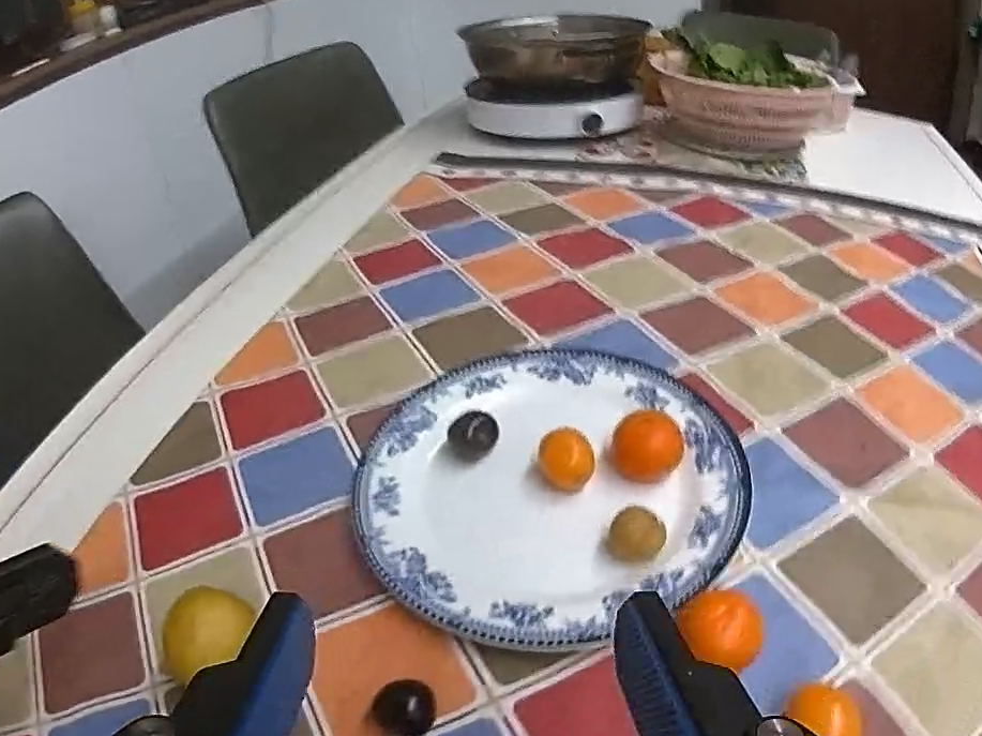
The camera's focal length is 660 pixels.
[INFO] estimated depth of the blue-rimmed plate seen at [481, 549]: 33.4 cm
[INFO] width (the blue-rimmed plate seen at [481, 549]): 21.4 cm
